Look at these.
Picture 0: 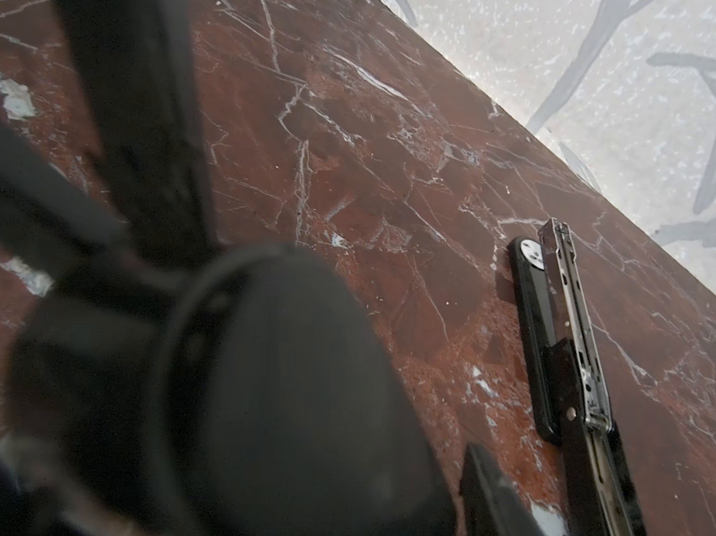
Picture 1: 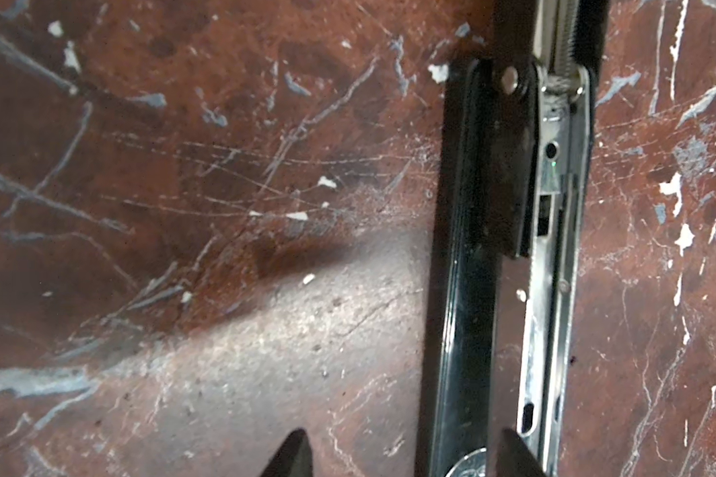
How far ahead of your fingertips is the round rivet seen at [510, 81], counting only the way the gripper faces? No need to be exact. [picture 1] Around 48 mm
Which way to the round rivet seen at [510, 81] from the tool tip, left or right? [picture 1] Right
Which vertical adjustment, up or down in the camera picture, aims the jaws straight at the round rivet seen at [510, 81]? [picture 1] Up
